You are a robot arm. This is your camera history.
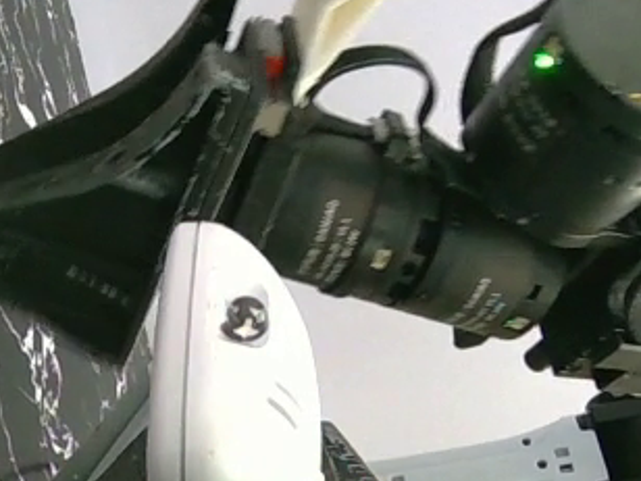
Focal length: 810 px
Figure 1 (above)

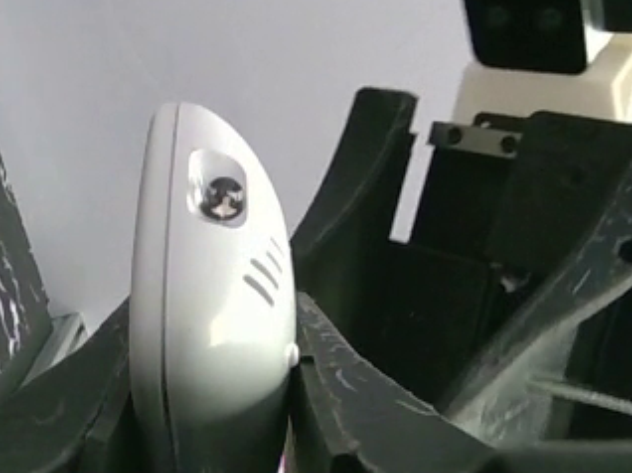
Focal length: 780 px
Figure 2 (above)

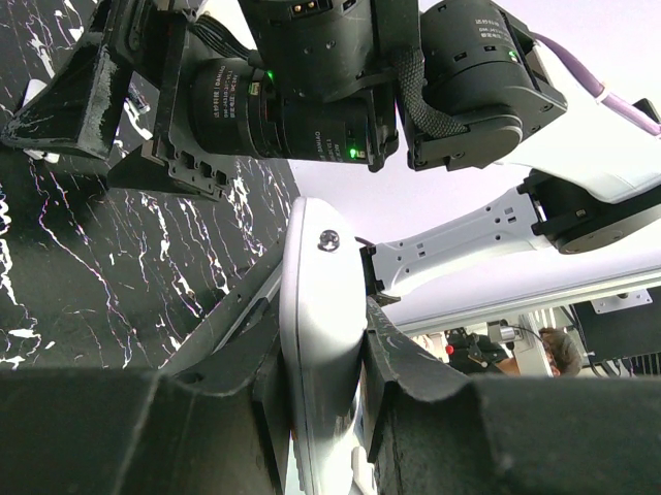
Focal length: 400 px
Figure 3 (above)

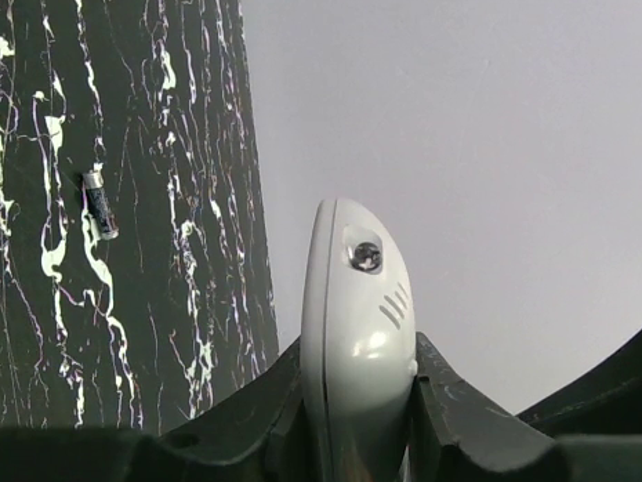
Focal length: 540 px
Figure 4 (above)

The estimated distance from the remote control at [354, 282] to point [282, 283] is 26.8 inches.
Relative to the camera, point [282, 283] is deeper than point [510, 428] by 27.5 inches.
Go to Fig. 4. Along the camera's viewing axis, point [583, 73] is 28.9 inches out.
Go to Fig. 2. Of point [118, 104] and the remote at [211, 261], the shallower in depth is the remote at [211, 261].
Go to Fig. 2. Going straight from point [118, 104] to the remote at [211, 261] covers 27.6 inches.
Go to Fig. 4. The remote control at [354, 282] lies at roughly 3.8 inches from the camera.
